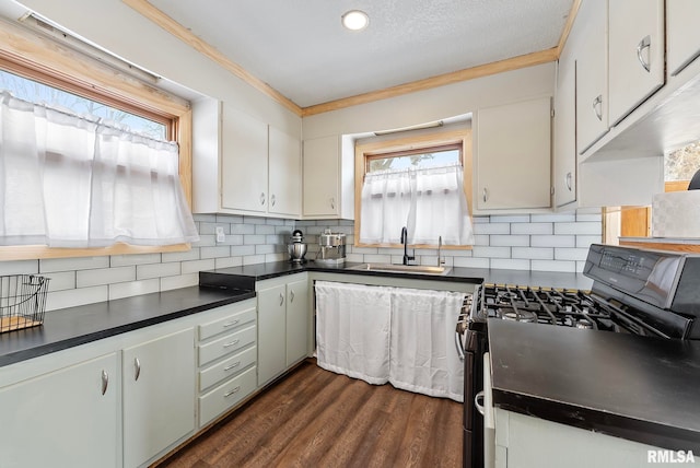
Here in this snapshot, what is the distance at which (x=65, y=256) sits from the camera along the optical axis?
4.96ft

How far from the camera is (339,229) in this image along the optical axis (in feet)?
10.4

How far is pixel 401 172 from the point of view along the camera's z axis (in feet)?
9.33

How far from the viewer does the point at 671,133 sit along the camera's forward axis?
1075mm

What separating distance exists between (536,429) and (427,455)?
1.38m

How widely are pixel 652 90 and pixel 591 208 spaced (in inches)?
34.7

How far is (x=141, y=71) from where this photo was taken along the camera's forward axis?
1782 millimetres

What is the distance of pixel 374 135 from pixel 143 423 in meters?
2.74

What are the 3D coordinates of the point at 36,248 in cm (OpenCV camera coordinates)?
(-153, 7, 142)

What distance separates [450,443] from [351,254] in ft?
5.92

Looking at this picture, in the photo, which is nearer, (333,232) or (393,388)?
(393,388)

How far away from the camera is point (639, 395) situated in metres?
0.53

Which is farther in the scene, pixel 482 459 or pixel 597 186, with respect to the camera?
pixel 597 186

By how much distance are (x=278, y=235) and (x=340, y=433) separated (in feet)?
6.37

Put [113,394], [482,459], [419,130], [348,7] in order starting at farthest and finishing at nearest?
[419,130] > [348,7] > [113,394] > [482,459]

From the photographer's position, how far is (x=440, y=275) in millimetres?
2156

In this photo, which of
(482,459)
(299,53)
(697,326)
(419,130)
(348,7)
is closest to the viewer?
(697,326)

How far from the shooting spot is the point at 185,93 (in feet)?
6.63

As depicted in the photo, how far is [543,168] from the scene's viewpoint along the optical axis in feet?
6.80

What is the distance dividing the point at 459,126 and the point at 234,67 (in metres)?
1.92

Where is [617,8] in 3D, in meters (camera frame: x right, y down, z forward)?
(1.00, -0.85, 1.09)

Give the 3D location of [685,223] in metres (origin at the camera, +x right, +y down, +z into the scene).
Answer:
(1.23, -0.04, 1.07)
